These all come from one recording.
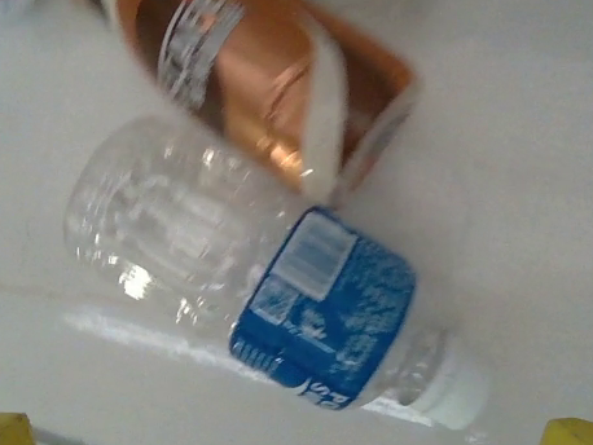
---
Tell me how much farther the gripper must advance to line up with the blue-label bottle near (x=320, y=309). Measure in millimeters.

69 mm

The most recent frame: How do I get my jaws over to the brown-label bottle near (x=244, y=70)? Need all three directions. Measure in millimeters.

Left: 13 mm, up: 53 mm, forward: 98 mm

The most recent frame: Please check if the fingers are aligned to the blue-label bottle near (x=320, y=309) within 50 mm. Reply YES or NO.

YES

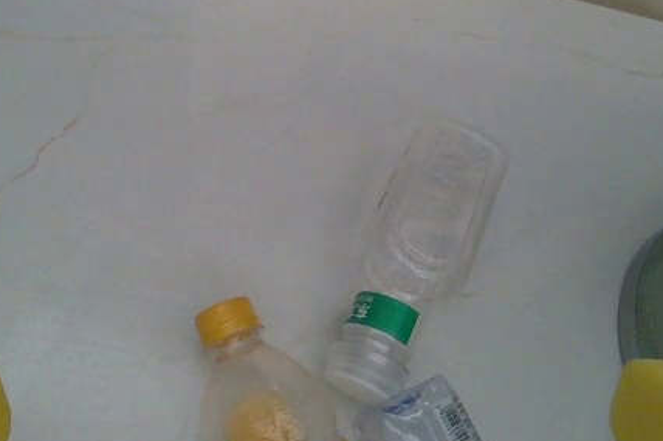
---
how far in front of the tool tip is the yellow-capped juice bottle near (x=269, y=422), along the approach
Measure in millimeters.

125 mm

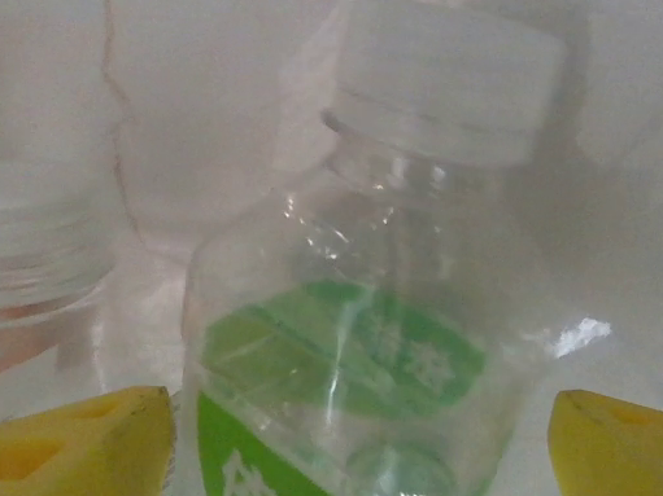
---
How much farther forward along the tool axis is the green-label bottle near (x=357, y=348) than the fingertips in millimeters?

18 mm

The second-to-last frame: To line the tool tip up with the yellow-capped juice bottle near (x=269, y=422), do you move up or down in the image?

Down

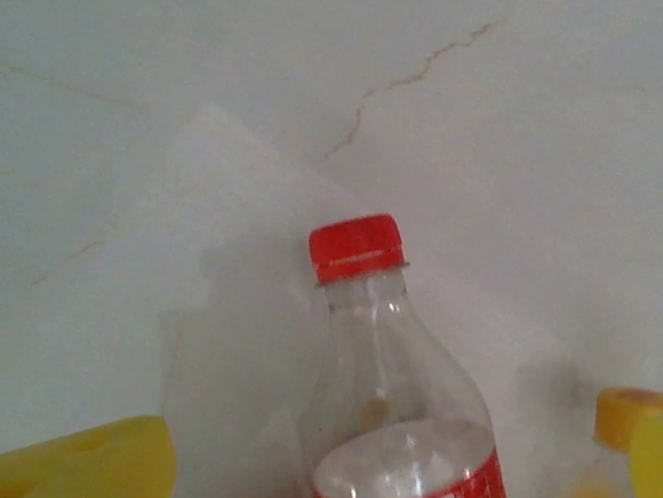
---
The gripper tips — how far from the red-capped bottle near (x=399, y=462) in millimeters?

71 mm

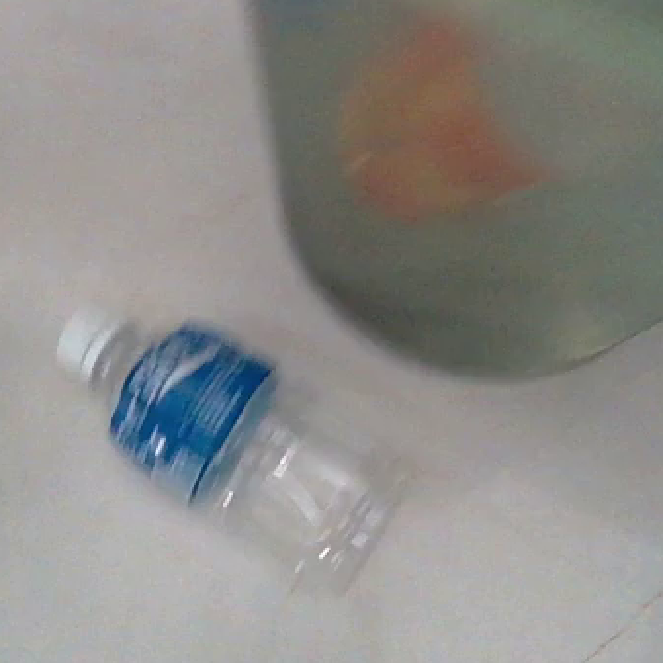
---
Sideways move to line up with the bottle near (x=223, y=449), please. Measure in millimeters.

Left: 28 mm

